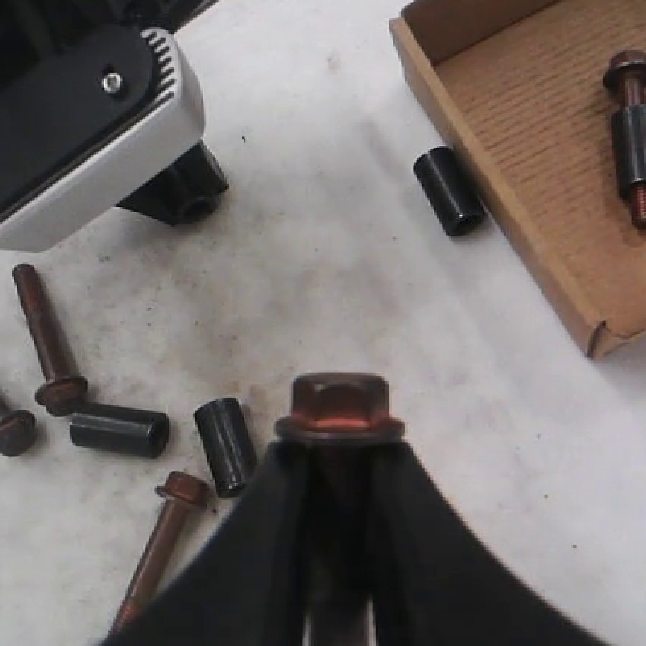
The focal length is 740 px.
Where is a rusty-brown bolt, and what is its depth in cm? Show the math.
Position in the image: (185, 492)
Endpoints: (117, 612), (191, 477)
Size in the image = √((191 − 117)² + (612 − 477)²) = 154 px
Real size ≈ 5.4 cm
Depth = focal length × real size ÷ size in the image = 740 × 5.4 ÷ 154 = 25.9 cm
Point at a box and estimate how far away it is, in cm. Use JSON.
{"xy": [508, 47], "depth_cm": 33.5}
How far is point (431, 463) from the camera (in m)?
0.277
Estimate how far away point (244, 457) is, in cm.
27.7
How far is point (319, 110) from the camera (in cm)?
34.3
